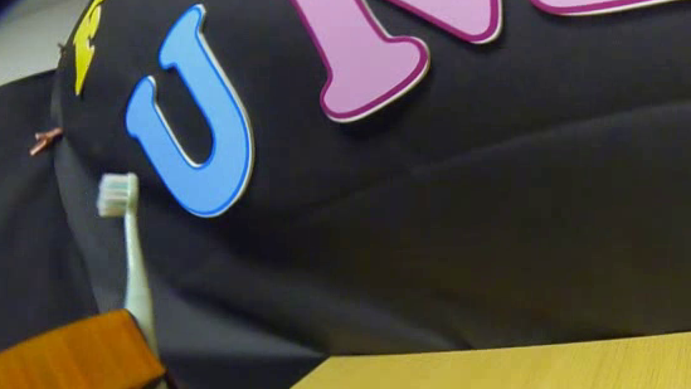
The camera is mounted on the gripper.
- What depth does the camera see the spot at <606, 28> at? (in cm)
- 21.7cm.
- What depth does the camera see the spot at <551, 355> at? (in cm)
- 35.2cm.
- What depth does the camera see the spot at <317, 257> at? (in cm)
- 50.5cm.
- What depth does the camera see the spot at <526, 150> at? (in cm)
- 28.8cm.
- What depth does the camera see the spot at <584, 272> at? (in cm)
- 30.2cm.
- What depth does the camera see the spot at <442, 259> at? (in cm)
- 39.5cm.
